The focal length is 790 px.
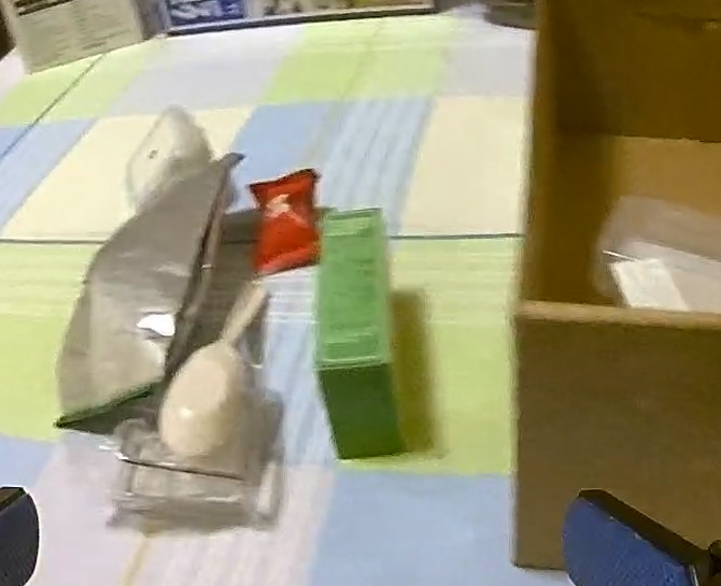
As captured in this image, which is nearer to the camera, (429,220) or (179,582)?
(179,582)

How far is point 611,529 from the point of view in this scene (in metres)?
0.108

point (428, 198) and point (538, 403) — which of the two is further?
point (428, 198)

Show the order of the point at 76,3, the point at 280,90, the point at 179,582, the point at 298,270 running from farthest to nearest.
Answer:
the point at 76,3 > the point at 280,90 > the point at 298,270 > the point at 179,582

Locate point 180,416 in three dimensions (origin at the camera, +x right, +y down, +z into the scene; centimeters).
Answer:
(-7.5, 5.2, 33.1)

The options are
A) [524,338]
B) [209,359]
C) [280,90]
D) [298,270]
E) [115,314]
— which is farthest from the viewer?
[280,90]

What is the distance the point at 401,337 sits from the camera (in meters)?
0.410

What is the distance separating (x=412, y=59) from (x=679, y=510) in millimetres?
495

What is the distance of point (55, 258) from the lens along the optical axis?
51.3 centimetres

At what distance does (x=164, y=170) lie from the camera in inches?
19.62

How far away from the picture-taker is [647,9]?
18.07 inches

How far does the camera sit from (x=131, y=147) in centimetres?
61.6

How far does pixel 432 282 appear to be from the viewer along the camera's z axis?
442mm

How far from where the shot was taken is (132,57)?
0.760m

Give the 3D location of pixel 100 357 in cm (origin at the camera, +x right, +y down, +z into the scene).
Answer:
(-12.7, 3.2, 38.0)

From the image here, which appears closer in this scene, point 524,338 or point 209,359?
point 524,338

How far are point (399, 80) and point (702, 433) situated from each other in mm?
465

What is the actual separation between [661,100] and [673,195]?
0.236 feet

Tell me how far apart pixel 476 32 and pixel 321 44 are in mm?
141

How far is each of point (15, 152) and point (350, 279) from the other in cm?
42.2

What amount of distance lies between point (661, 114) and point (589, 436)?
336 millimetres

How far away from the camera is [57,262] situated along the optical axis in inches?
19.92

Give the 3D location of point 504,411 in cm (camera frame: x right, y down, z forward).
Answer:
(6.6, 5.4, 36.3)
